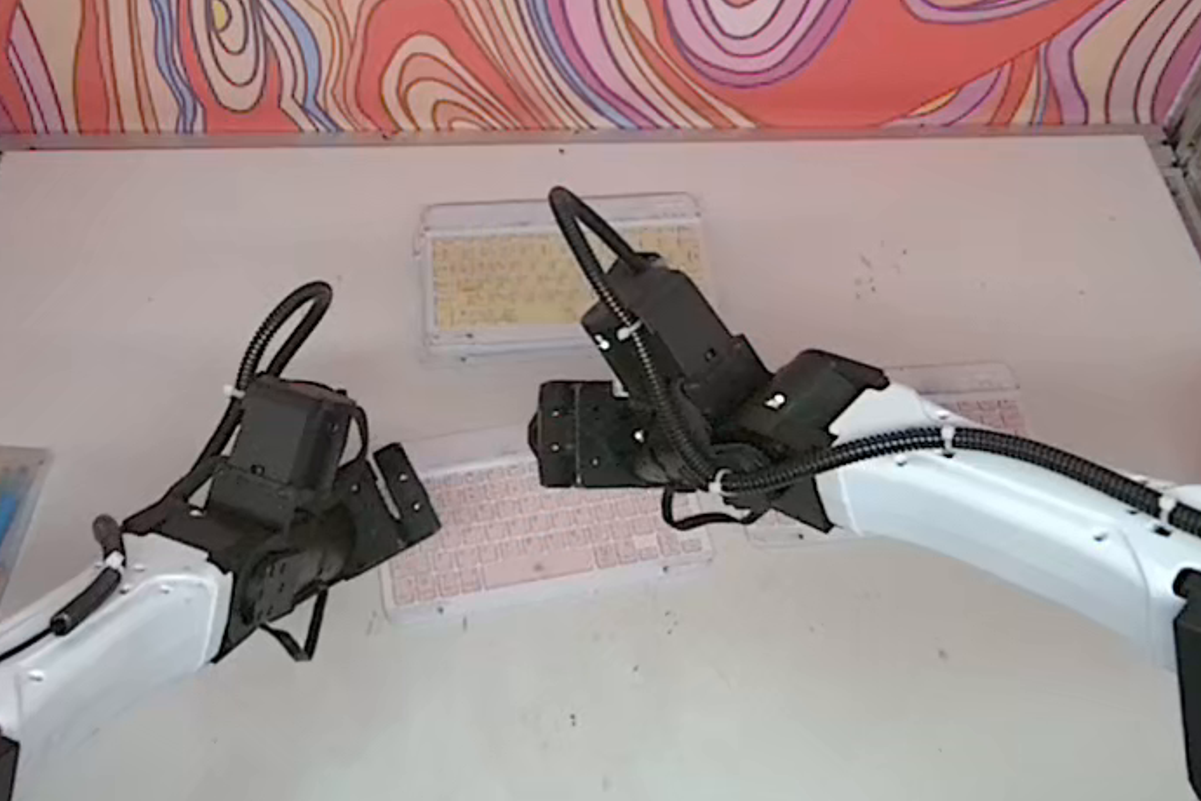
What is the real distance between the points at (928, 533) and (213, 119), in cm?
87.0
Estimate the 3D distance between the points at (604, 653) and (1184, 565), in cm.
49.6
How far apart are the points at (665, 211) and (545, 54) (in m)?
0.192
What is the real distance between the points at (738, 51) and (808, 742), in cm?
61.7
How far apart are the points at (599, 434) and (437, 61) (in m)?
0.527
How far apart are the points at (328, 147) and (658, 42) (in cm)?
34.0
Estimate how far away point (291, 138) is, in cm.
125.8
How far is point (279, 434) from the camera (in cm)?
71.2
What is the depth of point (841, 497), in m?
0.601
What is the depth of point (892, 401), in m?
0.615
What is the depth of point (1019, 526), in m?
0.535
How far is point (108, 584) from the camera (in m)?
0.570
